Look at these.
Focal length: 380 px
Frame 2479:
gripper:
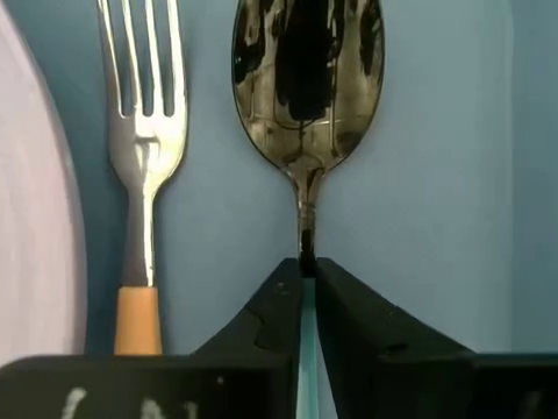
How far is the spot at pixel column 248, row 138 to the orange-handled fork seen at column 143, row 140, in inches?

~1.2 inches

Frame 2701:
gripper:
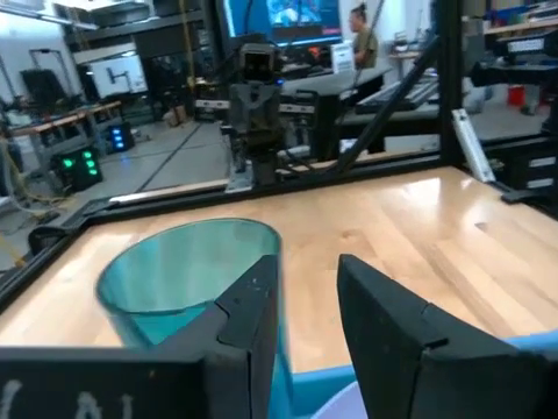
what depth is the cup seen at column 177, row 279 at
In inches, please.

~8.4 inches

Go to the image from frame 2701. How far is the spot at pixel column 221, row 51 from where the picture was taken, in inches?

~29.8 inches

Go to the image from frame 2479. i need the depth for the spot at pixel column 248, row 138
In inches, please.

~4.6 inches

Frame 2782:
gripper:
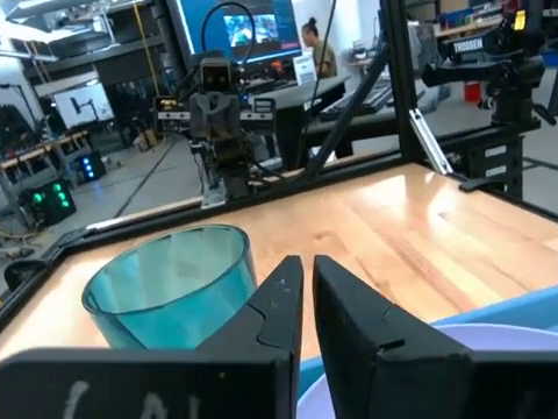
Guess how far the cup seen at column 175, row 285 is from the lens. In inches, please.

~9.2 inches

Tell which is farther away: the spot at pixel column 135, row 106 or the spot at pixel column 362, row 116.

The spot at pixel column 135, row 106

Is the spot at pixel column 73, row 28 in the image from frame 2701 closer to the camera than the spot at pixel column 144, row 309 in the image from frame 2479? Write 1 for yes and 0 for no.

0

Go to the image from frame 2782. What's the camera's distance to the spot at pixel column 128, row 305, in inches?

~8.4 inches

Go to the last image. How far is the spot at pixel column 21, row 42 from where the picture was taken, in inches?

~185.9 inches

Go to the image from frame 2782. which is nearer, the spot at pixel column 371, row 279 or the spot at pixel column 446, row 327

The spot at pixel column 446, row 327

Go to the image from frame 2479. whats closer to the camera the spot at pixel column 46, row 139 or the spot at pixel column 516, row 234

The spot at pixel column 46, row 139

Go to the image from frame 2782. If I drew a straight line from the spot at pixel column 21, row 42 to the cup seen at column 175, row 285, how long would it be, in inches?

~233.8 inches

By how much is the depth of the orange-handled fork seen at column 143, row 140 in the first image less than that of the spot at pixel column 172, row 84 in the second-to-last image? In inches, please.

199.5 inches

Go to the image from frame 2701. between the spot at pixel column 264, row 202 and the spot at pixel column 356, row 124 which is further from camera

The spot at pixel column 356, row 124

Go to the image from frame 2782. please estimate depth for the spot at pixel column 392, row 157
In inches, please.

~30.8 inches

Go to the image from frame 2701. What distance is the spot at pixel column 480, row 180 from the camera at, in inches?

~25.2 inches

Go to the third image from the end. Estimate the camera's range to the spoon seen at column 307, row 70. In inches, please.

~4.1 inches

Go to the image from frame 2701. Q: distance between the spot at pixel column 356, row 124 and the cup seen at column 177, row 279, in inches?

~33.7 inches

